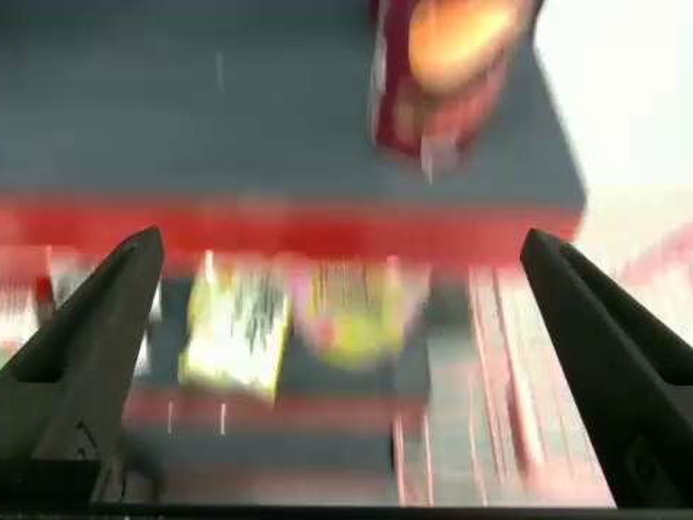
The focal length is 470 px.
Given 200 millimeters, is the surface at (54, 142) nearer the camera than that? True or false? False.
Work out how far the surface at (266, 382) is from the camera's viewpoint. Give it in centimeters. 61.5
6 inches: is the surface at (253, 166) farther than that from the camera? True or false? True.
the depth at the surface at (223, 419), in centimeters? 62.8
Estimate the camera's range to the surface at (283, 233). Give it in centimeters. 26.3
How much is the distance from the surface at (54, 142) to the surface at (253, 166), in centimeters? 12.8
